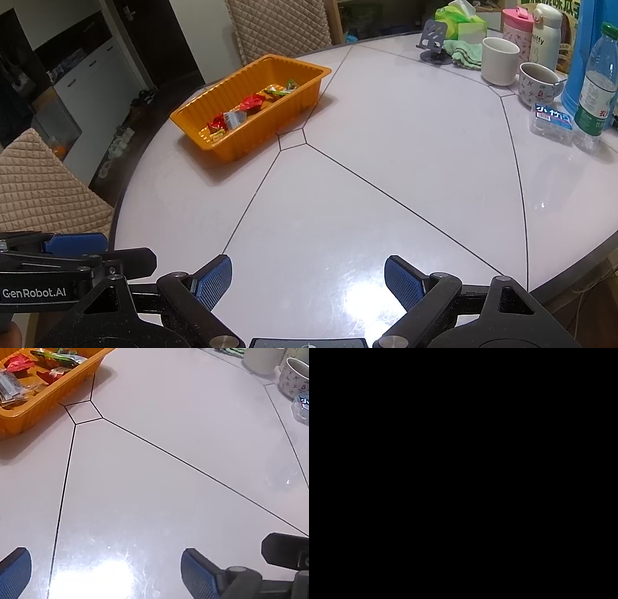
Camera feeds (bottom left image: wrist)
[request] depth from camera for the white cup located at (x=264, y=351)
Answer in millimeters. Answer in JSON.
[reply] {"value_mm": 656}
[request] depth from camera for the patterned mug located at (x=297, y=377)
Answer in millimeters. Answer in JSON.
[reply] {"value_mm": 623}
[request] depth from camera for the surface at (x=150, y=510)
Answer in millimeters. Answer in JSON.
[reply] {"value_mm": 392}
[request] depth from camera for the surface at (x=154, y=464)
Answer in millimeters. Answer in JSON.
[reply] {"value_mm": 442}
